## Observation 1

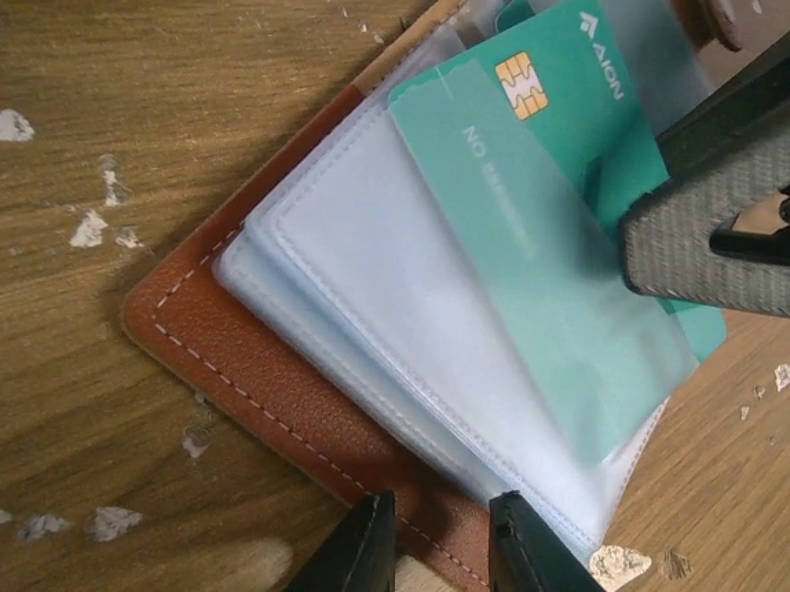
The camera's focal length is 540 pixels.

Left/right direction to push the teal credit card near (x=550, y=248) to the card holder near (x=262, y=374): left.
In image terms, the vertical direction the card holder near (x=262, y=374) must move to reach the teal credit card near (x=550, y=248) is up.
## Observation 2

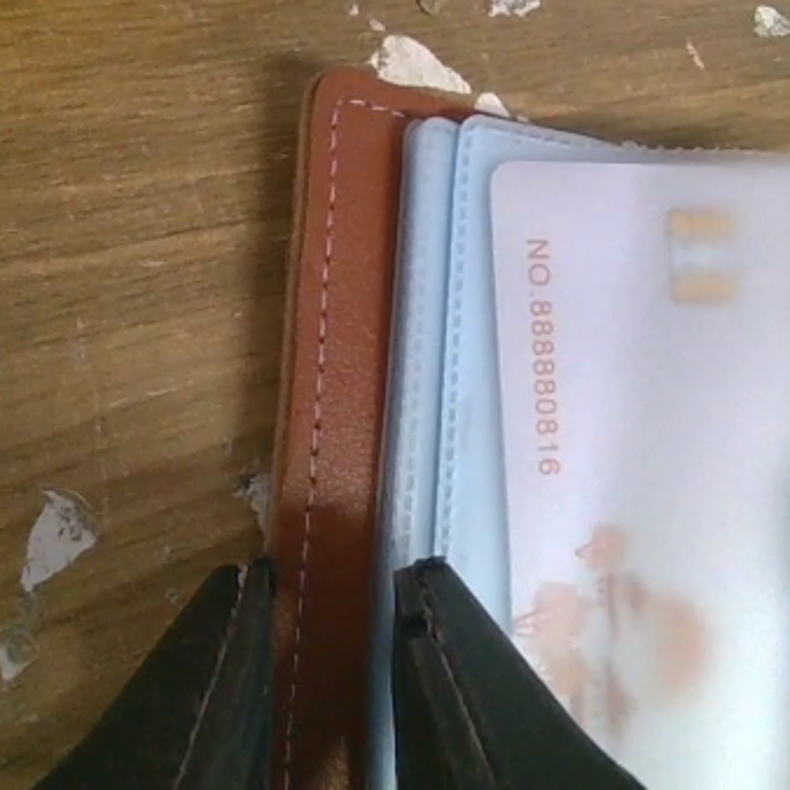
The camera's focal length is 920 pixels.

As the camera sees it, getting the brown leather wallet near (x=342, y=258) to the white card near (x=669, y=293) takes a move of 4.0 cm to the right, 0.4 cm down and 0.6 cm forward.
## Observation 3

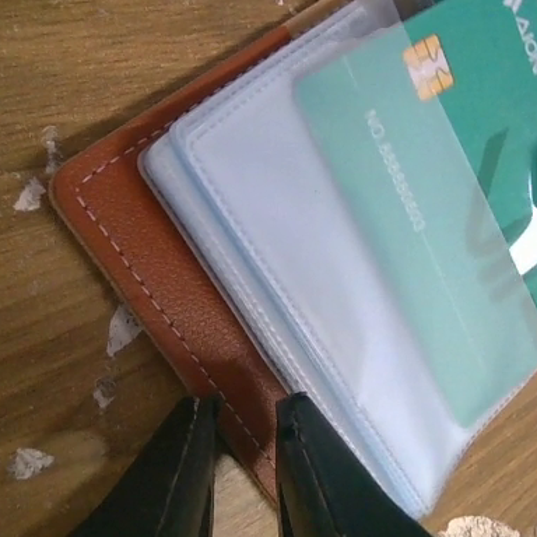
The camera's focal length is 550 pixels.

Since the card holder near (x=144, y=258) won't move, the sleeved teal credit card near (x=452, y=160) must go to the left in the image to meet it.
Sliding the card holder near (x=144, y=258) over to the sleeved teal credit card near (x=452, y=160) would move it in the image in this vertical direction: up.
